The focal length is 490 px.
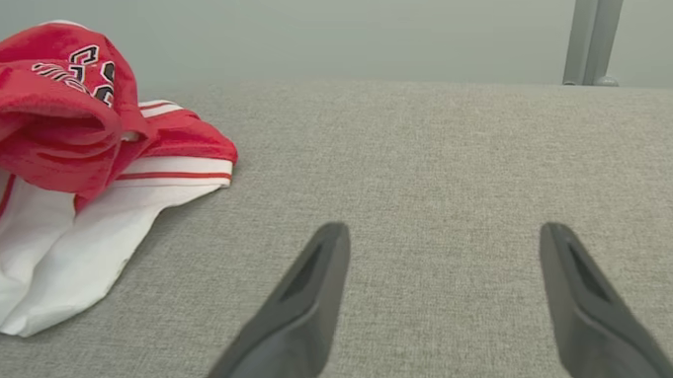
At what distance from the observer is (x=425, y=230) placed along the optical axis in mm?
251

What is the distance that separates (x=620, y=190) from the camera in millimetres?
254

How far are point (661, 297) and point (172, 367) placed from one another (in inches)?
8.47

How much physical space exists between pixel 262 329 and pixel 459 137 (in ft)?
0.888

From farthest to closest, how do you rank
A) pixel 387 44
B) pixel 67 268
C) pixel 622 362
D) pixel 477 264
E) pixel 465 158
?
pixel 387 44
pixel 465 158
pixel 67 268
pixel 477 264
pixel 622 362

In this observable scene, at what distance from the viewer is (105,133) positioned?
0.245 meters

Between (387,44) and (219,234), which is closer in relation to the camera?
(219,234)

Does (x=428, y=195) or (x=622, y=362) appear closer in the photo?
(x=622, y=362)

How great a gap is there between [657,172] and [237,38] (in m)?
0.641

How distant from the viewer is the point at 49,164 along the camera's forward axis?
0.250 m

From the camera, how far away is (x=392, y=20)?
0.696 metres

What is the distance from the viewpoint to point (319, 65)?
76.0cm

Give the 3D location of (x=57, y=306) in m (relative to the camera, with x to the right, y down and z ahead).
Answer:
(-0.123, 0.053, 0.238)

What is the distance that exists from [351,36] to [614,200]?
54.6 cm

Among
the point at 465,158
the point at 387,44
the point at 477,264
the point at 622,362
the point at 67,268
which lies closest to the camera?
the point at 622,362

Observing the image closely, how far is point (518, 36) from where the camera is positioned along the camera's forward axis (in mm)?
669

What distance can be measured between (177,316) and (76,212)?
10.4 centimetres

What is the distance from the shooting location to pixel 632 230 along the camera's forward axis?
22.6cm

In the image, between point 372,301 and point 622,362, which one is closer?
point 622,362

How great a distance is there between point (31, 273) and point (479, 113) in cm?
28.9

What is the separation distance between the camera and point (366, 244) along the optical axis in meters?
0.249

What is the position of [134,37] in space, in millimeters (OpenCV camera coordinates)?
(-297, -230, 799)

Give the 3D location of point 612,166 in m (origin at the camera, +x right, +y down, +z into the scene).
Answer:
(0.172, -0.016, 0.274)
